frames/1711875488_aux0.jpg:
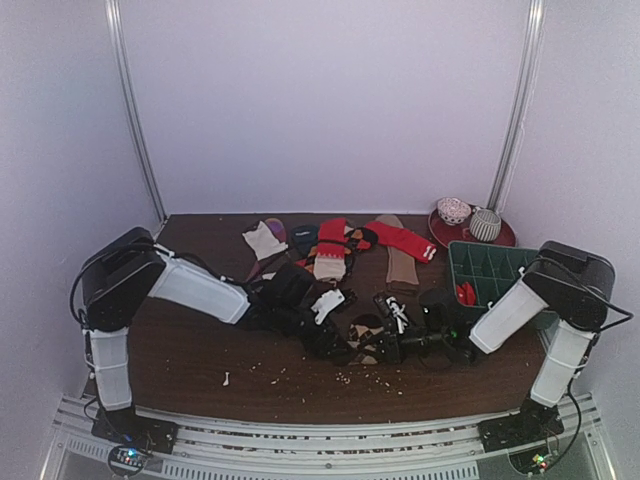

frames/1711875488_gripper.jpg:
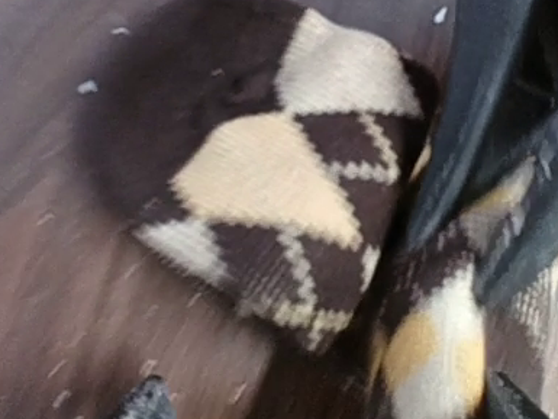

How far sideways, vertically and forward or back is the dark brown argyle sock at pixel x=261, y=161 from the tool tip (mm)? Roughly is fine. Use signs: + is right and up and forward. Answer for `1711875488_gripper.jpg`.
[-14, 40, 33]

